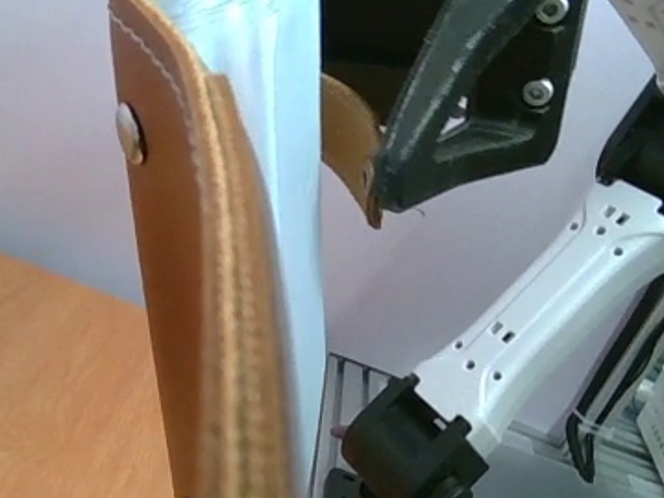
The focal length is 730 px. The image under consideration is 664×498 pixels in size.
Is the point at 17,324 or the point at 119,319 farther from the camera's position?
the point at 119,319

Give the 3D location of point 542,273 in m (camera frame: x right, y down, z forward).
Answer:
(0.134, 0.016, 0.479)

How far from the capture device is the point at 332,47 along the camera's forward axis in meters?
0.219

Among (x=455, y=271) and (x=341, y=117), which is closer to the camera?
(x=341, y=117)

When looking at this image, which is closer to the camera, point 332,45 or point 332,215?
point 332,45

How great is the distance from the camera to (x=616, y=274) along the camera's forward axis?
46.1 centimetres

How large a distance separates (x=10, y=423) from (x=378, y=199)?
1.546 ft

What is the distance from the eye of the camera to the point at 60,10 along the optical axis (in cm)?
69.7

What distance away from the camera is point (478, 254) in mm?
774

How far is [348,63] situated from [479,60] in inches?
2.68

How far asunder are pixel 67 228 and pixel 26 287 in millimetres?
92

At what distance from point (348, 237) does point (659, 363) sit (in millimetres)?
480

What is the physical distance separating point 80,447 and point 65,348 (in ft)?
0.427

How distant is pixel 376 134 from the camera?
22.0cm

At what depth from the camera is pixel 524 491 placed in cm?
71.6

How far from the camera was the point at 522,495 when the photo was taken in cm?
70.8

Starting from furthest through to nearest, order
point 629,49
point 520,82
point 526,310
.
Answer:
point 629,49
point 526,310
point 520,82

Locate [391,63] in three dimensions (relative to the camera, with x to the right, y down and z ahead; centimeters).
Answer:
(1.6, -5.3, 21.5)

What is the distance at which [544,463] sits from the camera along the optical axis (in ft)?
2.564

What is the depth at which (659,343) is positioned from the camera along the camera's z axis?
2.541ft

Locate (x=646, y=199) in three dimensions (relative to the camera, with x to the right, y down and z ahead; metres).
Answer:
(0.193, -0.030, 0.470)

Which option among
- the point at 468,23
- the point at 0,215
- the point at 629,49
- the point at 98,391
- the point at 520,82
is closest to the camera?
the point at 468,23

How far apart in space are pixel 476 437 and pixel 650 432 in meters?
0.538
